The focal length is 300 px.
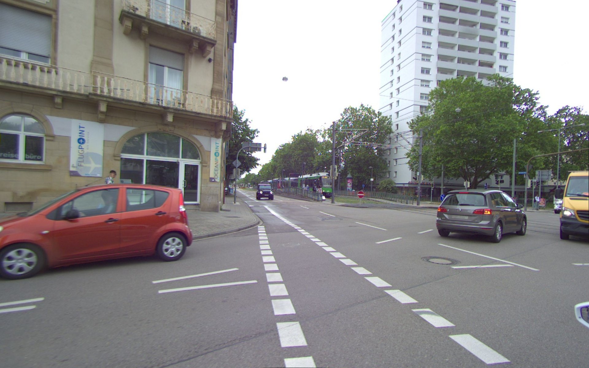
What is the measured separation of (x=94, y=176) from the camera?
12730 mm

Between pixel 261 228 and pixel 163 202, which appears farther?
pixel 261 228

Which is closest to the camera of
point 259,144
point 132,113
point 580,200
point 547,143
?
point 580,200

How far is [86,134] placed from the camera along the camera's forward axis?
12483mm

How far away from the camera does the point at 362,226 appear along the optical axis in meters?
11.4

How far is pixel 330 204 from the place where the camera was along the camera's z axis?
78.7 feet

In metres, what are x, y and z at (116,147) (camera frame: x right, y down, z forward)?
(-7.87, -1.61, 13.15)

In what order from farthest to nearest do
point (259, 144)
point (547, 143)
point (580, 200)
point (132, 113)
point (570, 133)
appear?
1. point (570, 133)
2. point (547, 143)
3. point (259, 144)
4. point (132, 113)
5. point (580, 200)

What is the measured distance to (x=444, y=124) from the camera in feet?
151

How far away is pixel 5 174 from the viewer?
11.1m

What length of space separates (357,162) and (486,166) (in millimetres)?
27592

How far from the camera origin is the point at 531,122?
150 feet

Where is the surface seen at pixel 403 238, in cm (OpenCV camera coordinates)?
(316, 148, 893)

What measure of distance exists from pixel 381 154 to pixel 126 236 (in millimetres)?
78034

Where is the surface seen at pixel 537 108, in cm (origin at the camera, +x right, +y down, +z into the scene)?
(3670, -1145, 4602)

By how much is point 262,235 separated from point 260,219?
4671 millimetres

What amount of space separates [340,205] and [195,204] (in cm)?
1704

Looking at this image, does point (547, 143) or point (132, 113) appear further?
point (547, 143)

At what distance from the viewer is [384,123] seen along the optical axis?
6933 cm

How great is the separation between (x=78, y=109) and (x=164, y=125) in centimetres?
333

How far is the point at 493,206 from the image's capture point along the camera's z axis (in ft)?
29.3

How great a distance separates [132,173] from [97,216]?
14294mm

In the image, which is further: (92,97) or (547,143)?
(547,143)
